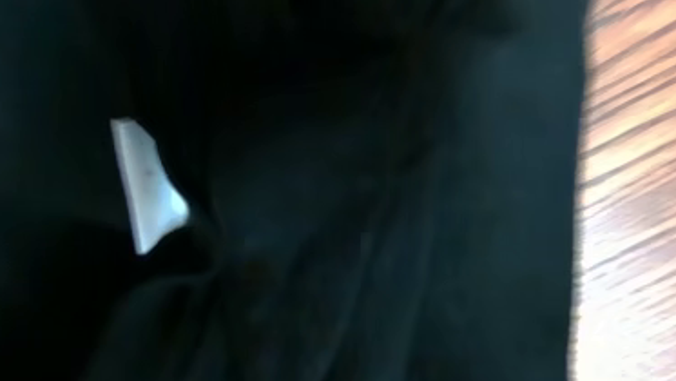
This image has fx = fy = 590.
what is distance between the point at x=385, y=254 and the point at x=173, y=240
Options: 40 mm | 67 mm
67 mm
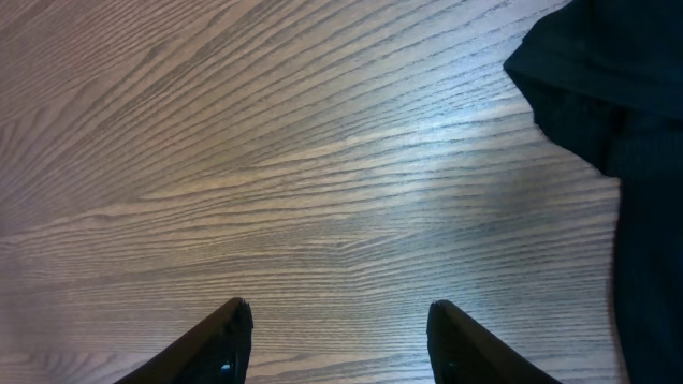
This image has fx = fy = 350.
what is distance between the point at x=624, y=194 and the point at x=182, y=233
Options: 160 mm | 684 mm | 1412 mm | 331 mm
331 mm
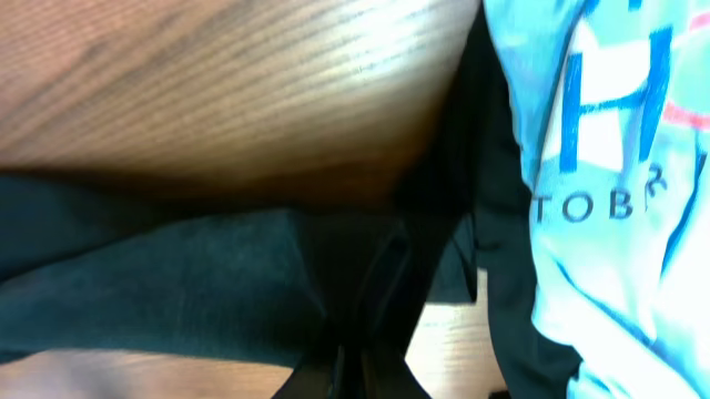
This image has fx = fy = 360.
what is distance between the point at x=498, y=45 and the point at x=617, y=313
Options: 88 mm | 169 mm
169 mm
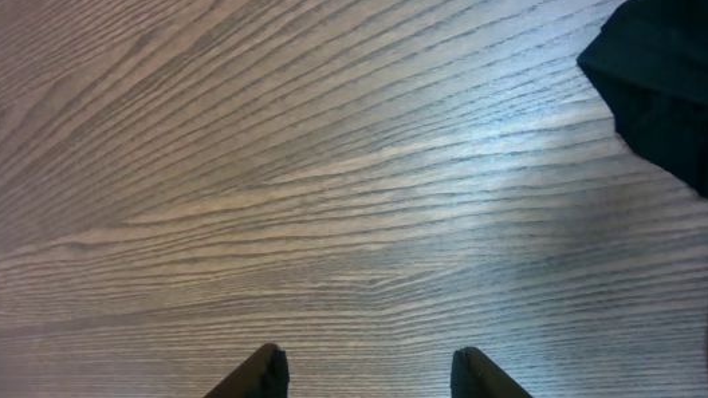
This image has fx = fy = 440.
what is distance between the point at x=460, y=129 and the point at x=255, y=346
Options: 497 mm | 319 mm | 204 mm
204 mm
